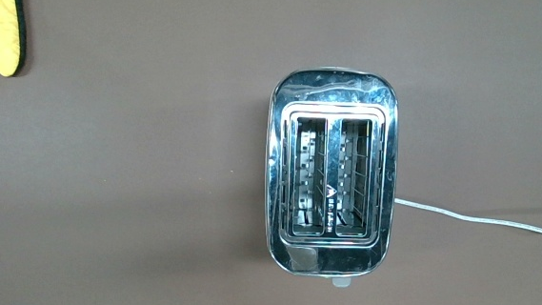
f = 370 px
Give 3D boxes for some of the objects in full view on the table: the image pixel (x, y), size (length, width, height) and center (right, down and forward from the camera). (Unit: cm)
1. silver metal toaster: [331, 165]; [26.7, 15.0, 18.2]; [7.7, 3.7, 52.0] cm

